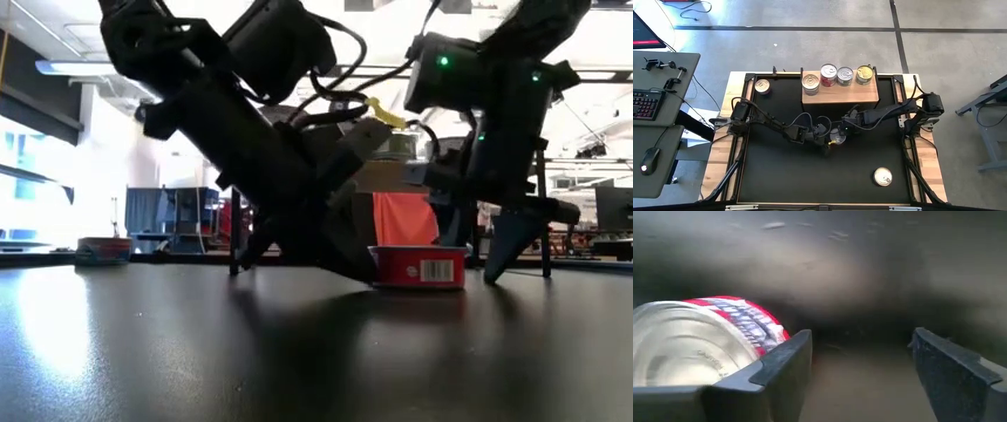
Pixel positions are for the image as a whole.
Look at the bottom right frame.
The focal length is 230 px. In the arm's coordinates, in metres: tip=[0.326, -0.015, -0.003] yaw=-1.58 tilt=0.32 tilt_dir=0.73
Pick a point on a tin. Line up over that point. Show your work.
Tin: at (691, 341)
Spot straight below the gripper: (867, 332)
Error right in the picture ≈ -0.072 m
Error up in the picture ≈ 0.001 m
Picture right, in the arm's axes = (cos(yaw), sin(yaw)) = (cos(-1.58), sin(-1.58)) = (-0.009, -1.000)
Picture up, in the arm's axes = (-sin(yaw), cos(yaw)) = (1.000, -0.009)
Move = error right × picture right + error up × picture up = -0.072 × (-0.009, -1.000) + 0.001 × (1.000, -0.009) = (0.002, 0.072) m
Goal = tip + move = (0.326, -0.015) + (0.002, 0.072) = (0.328, 0.057) m
Length of the move = √(0.002² + 0.072²) = 0.072 m
Already lined up (within 0.02 m)? 0.072 ≥ 0.02, so no
